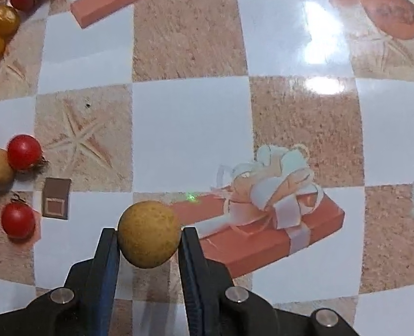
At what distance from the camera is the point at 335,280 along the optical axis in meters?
0.155

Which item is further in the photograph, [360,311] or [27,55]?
[27,55]

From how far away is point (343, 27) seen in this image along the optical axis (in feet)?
0.544

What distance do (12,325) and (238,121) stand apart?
0.464ft

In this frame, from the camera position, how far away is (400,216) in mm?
156

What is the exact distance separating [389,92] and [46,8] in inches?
9.52

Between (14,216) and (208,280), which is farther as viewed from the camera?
(14,216)

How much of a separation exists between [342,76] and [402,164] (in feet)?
0.212

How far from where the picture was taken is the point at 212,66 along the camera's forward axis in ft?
0.547

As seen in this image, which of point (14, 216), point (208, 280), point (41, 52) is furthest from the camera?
point (41, 52)

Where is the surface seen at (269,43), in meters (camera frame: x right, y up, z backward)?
(0.039, 0.072, -0.167)

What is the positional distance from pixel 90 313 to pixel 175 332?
10.8cm

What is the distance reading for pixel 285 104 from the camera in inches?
6.42

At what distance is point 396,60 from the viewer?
0.533 ft

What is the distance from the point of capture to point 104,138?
0.166m

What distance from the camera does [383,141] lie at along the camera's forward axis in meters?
0.159

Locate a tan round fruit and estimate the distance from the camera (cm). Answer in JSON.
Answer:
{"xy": [149, 234], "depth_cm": 10.8}

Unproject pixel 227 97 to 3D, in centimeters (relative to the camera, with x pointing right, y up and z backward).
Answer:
(1.2, 3.9, -16.5)
